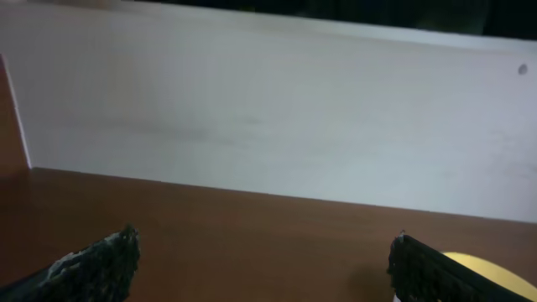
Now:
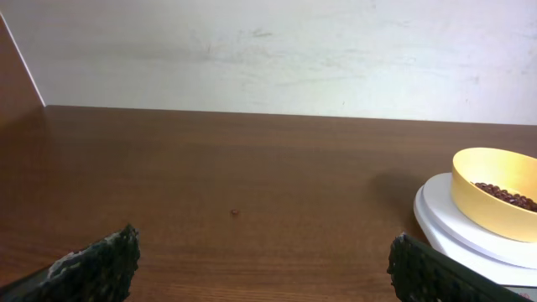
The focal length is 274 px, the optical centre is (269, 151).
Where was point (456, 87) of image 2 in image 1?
[431, 180]
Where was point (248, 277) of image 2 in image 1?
out of view
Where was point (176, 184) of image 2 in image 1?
[152, 269]
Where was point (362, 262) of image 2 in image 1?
out of view
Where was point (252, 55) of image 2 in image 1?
[243, 138]
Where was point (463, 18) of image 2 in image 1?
[432, 121]
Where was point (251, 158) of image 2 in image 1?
[232, 243]
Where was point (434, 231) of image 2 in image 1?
out of view
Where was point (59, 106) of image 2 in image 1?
[46, 168]
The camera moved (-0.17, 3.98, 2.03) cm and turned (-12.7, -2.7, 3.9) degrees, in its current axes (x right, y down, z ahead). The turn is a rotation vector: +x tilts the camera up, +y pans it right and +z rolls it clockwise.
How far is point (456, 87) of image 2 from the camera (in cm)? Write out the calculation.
Match in image 1: (431, 180)
Lens distortion: small
Corrected for the turn = (431, 180) rotated by (12.7, 2.7, -3.9) degrees = (450, 107)
Parallax in y = 107 - 87 = 20 px
Pixels from centre = 107 - 151 = -44 px
Depth = (focal length · move down - pixels from centre · move ahead) / parallax = (274 · 3.98 - (-44) · 2.03) / 20 = (1090.52 - (-89.32)) / 20 = 1179.84 / 20 = 59.0 cm
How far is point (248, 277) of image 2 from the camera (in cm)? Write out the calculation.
Match in image 1: out of view, so can't triangulate
Depth ≈ 27.3 cm
